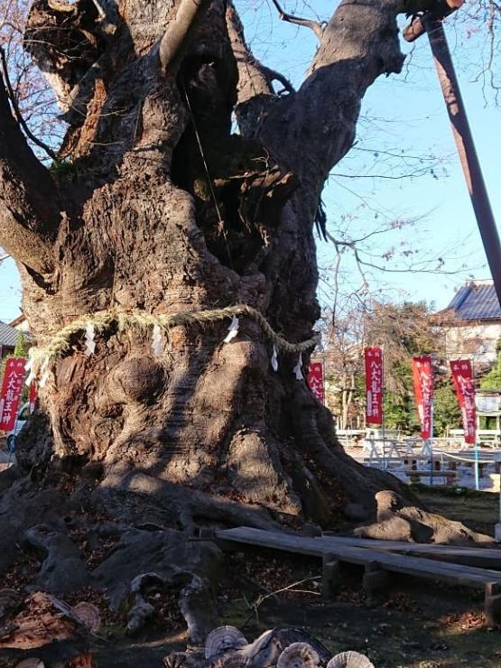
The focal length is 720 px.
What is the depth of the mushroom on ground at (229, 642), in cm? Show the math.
Edge pixels: (204, 653), (247, 640)
Real size ≈ 18.6 cm
Apparent size = √((247 - 204)² + (653 - 640)²) = 45 px
Distance from the camera = focal length × real size / apparent size = 720 × 18.6 / 45 = 297.6 cm
